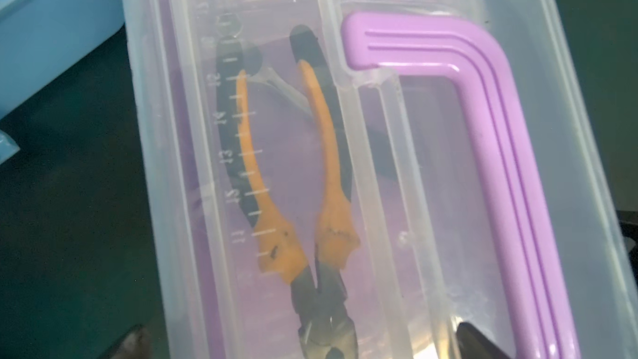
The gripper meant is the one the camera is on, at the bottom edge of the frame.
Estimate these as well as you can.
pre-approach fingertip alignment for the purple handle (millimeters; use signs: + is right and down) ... (42, -76)
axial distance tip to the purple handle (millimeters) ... 56
